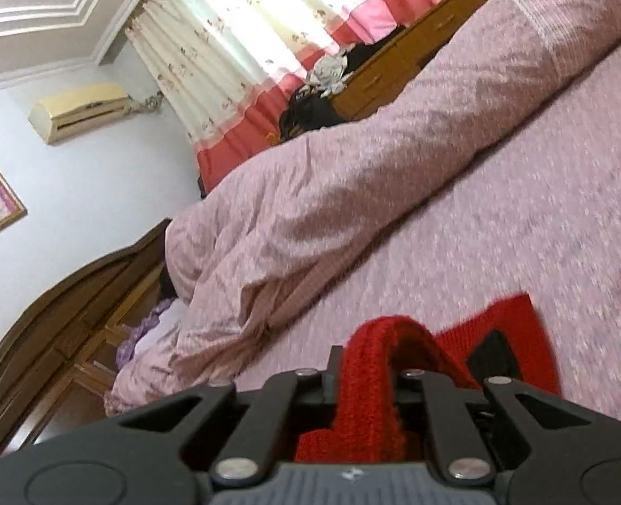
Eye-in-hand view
Of the spot at pixel (132, 139) and the air conditioner located at (81, 111), the one sitting further away is the spot at pixel (132, 139).
Of the spot at pixel (477, 172) and the spot at pixel (319, 102), the one sitting further away is the spot at pixel (319, 102).
Of the spot at pixel (390, 239) and the spot at pixel (228, 86), the one sitting further away is the spot at pixel (228, 86).
Of the spot at pixel (529, 29) and the spot at pixel (390, 87), the one sitting further away is the spot at pixel (390, 87).
